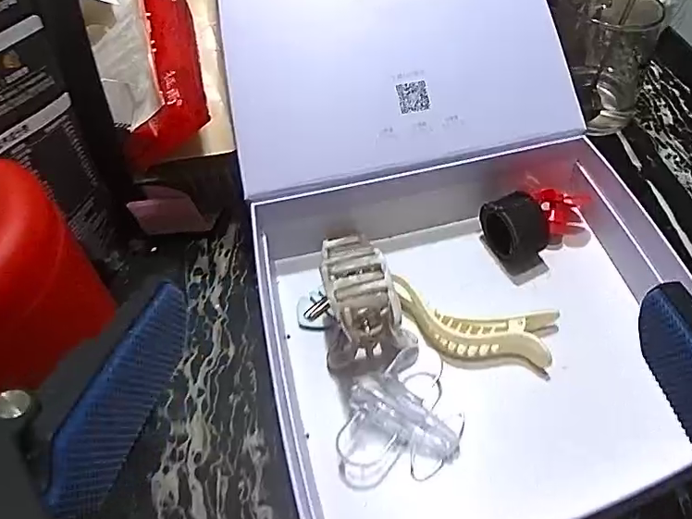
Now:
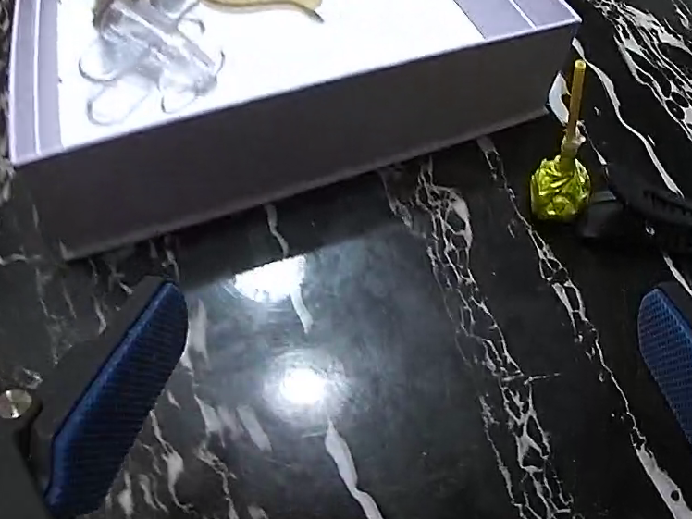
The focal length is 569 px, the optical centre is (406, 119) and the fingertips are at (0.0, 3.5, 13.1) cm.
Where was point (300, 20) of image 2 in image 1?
[530, 378]
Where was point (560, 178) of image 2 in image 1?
out of view
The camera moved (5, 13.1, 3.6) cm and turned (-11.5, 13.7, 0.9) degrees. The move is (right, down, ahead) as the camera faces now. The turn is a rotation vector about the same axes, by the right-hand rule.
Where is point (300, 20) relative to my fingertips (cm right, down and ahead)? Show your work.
In image 1: (530, 378)
Lens distortion: too large to triangulate
Depth ≈ 28.3 cm
Right of the camera = (x - centre x) · depth / focal length = (300 - 406) · 28.3 / 569 = -5.3 cm
Down from the camera = (y - centre y) · depth / focal length = (20 - 119) · 28.3 / 569 = -4.9 cm
Offset = (right, down, depth) - fingertips = (-5.3, -4.9, 28.3) - (0.0, 3.5, 13.1) = (-5.3, -8.4, 15.2) cm
Is that point where the fingertips would close? no
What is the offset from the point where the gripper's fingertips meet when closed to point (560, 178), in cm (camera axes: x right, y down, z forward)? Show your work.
In image 1: out of view, so can't triangulate
Depth ≈ 21.3 cm
Right of the camera ≈ 5.9 cm
Down from the camera ≈ 2.3 cm
Offset = (right, down, depth) - fingertips = (5.9, 2.3, 21.3) - (0.0, 3.5, 13.1) = (5.9, -1.2, 8.2) cm
Is that point where the fingertips would close? no
